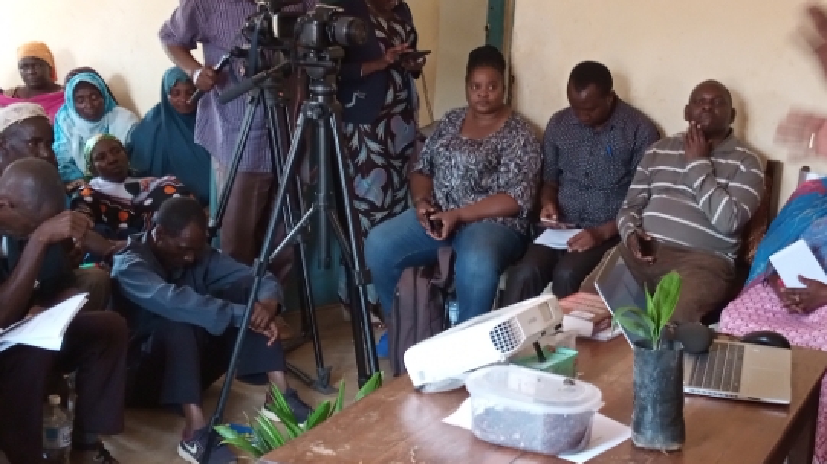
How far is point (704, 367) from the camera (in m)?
2.074
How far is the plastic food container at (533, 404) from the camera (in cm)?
168.5
